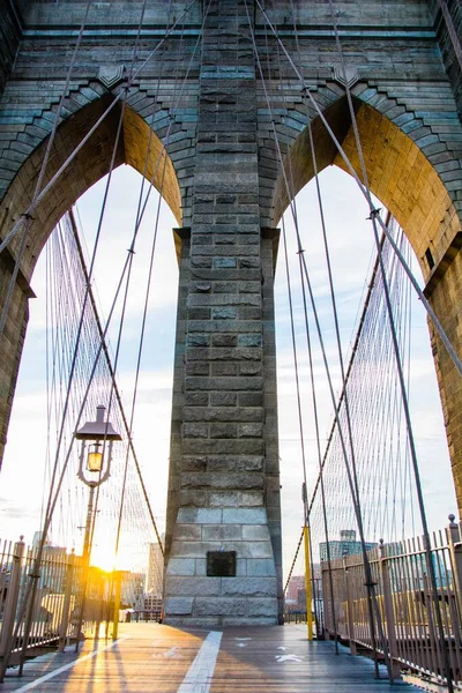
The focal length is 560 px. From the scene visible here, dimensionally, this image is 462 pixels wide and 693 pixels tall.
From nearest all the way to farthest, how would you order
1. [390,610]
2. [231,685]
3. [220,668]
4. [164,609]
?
1. [231,685]
2. [220,668]
3. [390,610]
4. [164,609]

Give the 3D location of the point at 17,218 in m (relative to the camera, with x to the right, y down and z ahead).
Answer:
(-3.28, -1.96, 8.56)

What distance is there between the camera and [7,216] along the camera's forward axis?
323 inches

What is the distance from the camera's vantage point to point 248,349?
19.8 feet

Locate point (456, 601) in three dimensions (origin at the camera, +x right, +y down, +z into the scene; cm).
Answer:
(94, 106, 231)

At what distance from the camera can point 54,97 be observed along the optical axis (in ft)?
29.3

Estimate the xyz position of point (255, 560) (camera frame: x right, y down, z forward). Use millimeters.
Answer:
(220, 1897, 4930)

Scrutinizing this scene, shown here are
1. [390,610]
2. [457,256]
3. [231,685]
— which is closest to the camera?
[231,685]

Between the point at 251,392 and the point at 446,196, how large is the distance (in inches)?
179

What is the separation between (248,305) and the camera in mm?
6262

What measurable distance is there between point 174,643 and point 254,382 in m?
2.88

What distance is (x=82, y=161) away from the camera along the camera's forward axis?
9.51 meters

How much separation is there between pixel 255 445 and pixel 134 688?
3.54 metres

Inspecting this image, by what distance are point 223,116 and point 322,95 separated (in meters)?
2.33

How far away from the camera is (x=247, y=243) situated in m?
6.66

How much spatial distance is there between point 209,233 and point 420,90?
16.0ft

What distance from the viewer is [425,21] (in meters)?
9.62

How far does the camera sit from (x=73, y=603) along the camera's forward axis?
472cm

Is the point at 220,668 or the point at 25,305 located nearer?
the point at 220,668

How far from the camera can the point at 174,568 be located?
489 cm

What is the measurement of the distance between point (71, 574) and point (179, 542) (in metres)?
1.14

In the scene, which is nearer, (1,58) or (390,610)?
(390,610)

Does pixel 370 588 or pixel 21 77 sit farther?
pixel 21 77
